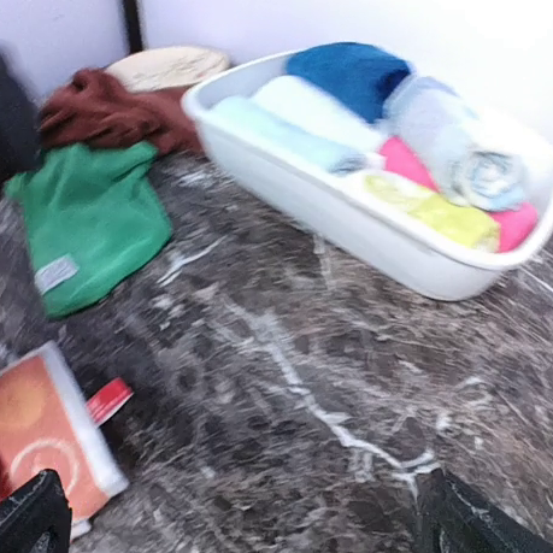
> Looking from the bottom of the picture upward, is the small white label @ (62, 270) seen later than the red tag @ (104, 404)? Format: JSON
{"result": "yes"}
> Suppose you tipped the photo onto its side so its top edge faced right. Which of the small white label @ (62, 270) or the red tag @ (104, 404) would sit nearer the right edge? Format: JSON
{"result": "the small white label"}
> If only the left half of the picture were kept, would the red tag @ (104, 404) be cropped out? Format: JSON
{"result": "no"}
